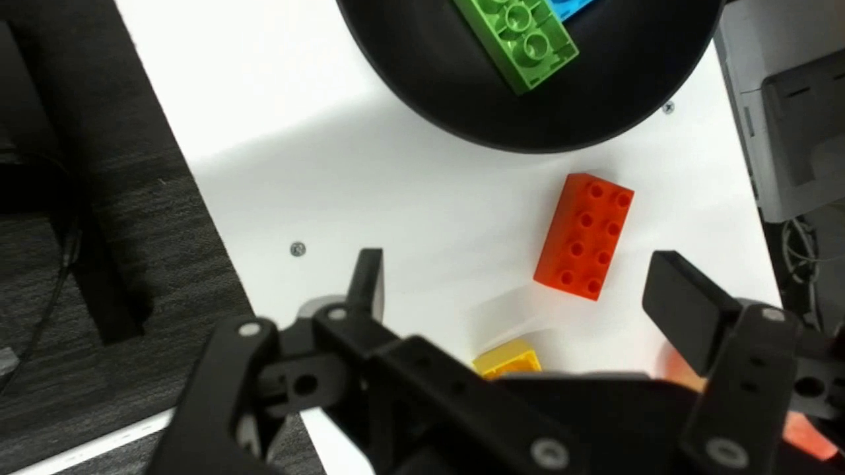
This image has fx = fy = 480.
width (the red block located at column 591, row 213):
3.6 cm
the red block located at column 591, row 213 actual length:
6.1 cm
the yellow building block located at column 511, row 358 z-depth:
25.6 cm
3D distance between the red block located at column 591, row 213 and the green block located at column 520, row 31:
9.8 cm
